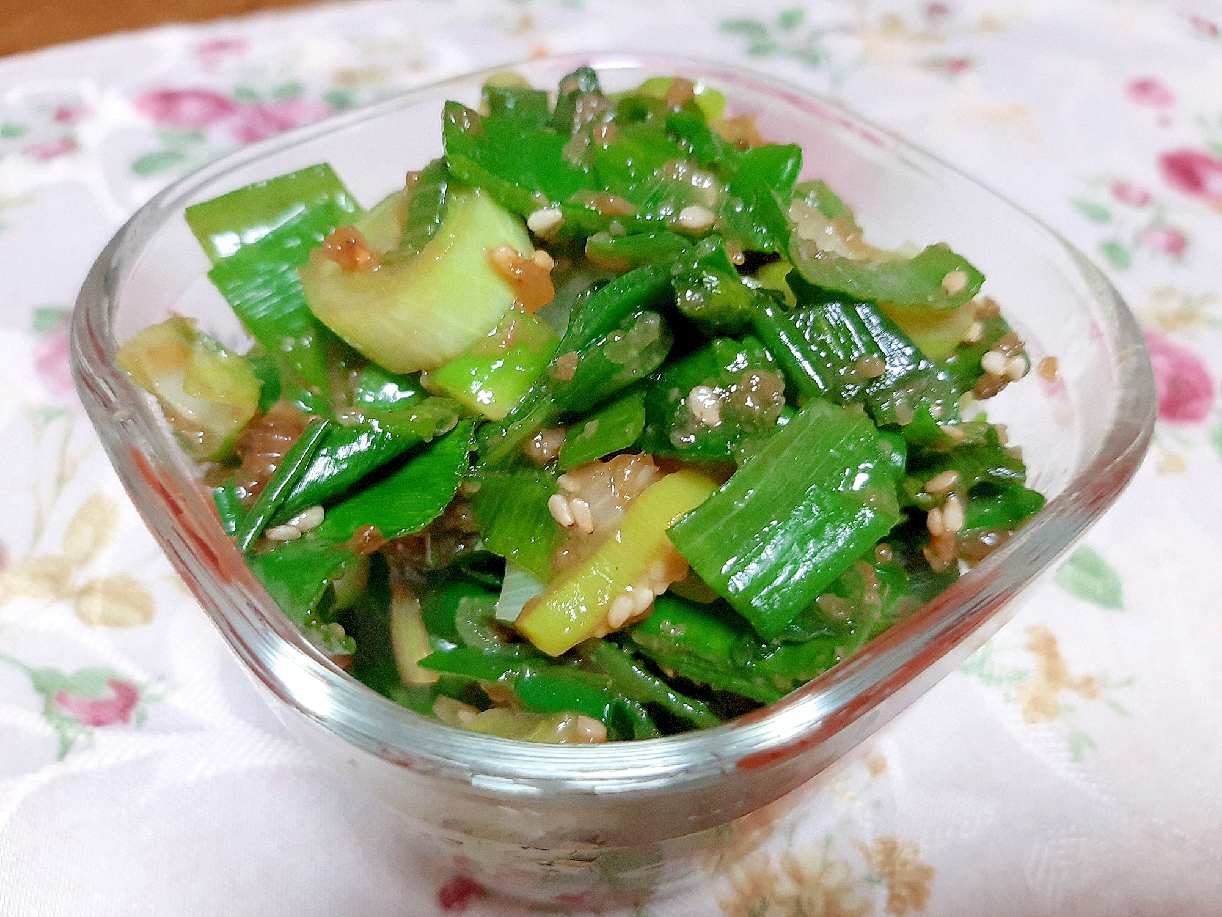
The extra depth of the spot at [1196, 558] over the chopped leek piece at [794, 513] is 5.4 centimeters.
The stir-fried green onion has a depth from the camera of 11.3 centimeters.
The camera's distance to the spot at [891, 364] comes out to 11.5 centimeters.
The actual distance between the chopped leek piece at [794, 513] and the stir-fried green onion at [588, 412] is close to 2.2 centimeters.
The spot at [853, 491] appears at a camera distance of 10.6 centimeters.
